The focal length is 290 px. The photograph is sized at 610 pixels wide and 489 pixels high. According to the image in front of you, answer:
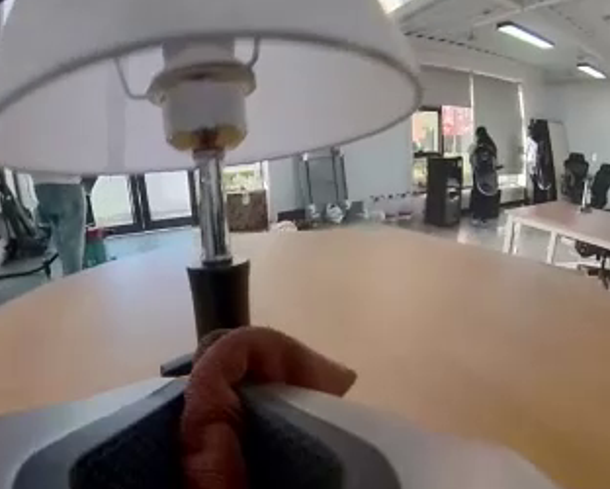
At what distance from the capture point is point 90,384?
8.30 inches

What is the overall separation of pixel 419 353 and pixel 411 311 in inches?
3.21

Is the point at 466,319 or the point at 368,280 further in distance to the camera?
the point at 368,280

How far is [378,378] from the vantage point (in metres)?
0.25

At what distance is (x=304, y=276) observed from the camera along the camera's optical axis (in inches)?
18.46

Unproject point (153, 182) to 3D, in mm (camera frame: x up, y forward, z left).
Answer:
(830, 3488, 1967)

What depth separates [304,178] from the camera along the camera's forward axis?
12.257 ft

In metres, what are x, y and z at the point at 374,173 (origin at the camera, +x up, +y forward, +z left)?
(0.989, 4.213, -0.997)

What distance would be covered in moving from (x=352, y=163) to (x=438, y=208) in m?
1.46

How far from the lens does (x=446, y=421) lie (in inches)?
7.97

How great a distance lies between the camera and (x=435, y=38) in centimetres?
383.0

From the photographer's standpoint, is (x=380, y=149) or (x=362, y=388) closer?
(x=362, y=388)

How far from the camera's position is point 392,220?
13.463 feet

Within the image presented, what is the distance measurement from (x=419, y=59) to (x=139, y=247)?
4.68 m

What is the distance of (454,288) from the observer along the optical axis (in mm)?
420

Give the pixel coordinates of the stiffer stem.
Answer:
[208,223]

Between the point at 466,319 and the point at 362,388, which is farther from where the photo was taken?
the point at 466,319

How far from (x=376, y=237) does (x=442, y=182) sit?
13.429ft
